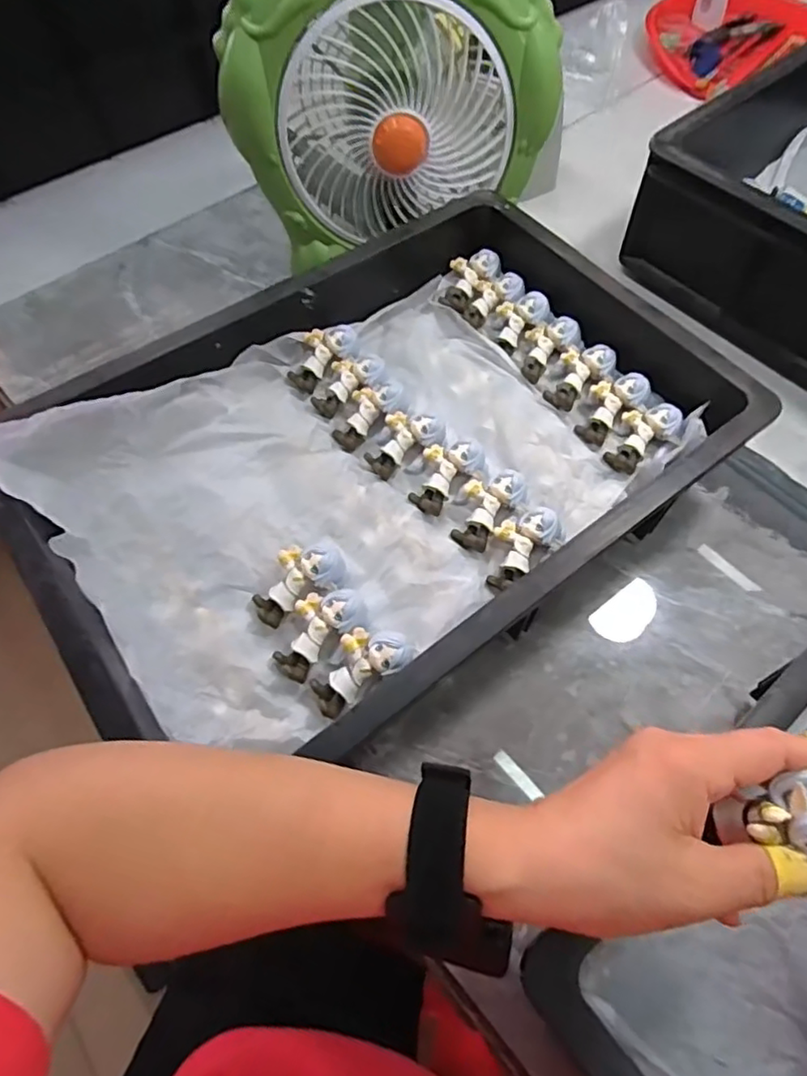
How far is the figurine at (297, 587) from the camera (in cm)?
39.8
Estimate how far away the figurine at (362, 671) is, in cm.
36.5
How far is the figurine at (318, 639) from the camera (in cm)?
37.9
